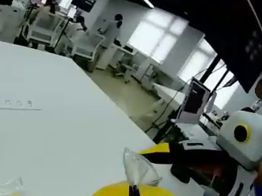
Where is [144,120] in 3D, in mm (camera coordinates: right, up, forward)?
(256, -429, 3168)

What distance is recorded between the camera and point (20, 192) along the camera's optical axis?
236 millimetres

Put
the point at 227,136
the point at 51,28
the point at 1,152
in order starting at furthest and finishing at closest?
the point at 51,28 > the point at 1,152 > the point at 227,136

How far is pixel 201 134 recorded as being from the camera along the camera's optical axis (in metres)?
0.900

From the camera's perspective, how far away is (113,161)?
0.497 metres

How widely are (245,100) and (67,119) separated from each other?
4.736 meters

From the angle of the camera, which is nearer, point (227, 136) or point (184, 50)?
point (227, 136)

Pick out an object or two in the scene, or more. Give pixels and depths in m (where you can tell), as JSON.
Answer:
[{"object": "white desk", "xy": [35, 143], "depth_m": 0.374}, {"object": "clear plastic bag", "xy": [138, 166]}]

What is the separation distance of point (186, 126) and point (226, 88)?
4070 millimetres

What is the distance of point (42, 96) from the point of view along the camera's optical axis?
22.24 inches

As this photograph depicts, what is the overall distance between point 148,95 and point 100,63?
170.0 cm

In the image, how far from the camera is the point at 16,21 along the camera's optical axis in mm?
2210

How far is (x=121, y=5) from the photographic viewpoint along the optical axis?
6104 millimetres

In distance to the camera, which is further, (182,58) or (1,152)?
(182,58)

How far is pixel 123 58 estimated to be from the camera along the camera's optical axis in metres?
4.962

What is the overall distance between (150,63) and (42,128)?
5.024 m

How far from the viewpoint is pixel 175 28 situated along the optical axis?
5.104 metres

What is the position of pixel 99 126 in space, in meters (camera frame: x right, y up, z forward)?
(-0.121, -0.106, 0.625)
